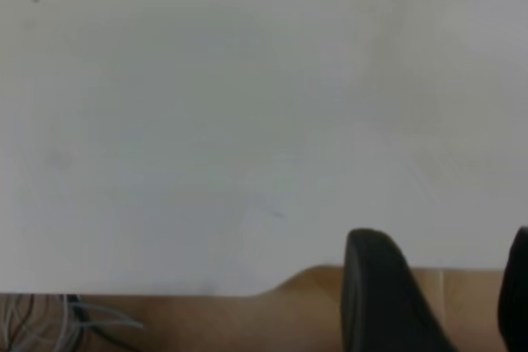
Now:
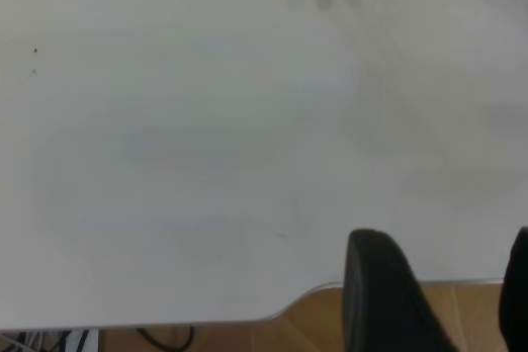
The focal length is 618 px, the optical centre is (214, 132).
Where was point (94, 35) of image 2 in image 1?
out of view
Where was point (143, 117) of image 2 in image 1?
[148, 81]
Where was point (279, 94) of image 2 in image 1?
[291, 64]
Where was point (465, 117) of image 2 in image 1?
[480, 101]
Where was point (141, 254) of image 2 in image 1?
[141, 224]
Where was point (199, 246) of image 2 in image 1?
[199, 219]
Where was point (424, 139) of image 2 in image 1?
[435, 122]
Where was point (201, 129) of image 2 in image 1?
[208, 98]
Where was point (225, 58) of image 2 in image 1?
[237, 20]
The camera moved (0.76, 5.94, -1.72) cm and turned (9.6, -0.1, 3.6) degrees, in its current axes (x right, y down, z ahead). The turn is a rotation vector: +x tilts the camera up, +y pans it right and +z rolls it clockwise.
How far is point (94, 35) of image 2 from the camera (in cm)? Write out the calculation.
Same point in image 1: out of view, so can't triangulate
Depth by eye ≈ 56.2 cm
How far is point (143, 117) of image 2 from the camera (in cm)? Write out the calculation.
Same point in image 1: (148, 81)
Lens distortion: small
Corrected for the turn = (148, 81) rotated by (-9.6, 0.1, -3.6) degrees = (149, 189)
Shift in y = 189 - 117 = 72 px
Pixels from centre = 189 - 132 = 57 px
Depth = (focal length · move down - pixels from centre · move ahead) / shift = (618 · 5.94 - 57 · (-1.72)) / 72 = (3670.92 - (-98.04)) / 72 = 3768.96 / 72 = 52.3 cm
